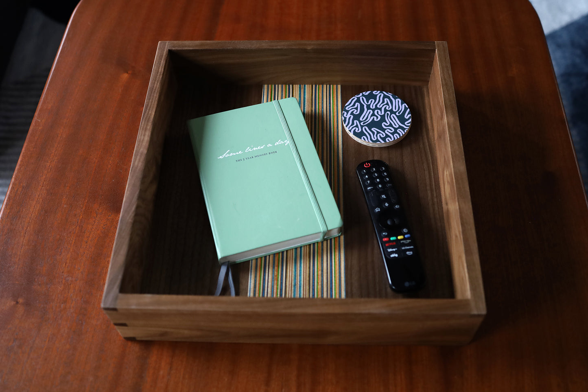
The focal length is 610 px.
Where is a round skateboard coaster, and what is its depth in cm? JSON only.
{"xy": [376, 118], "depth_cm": 82.2}
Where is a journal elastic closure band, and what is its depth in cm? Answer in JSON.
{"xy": [302, 170], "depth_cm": 76.6}
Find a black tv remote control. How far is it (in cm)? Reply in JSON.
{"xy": [390, 228], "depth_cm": 73.6}
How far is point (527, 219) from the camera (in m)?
0.774
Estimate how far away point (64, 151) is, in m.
0.843
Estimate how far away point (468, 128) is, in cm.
85.0
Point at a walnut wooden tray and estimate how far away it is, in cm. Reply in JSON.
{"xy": [184, 235], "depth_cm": 74.3}
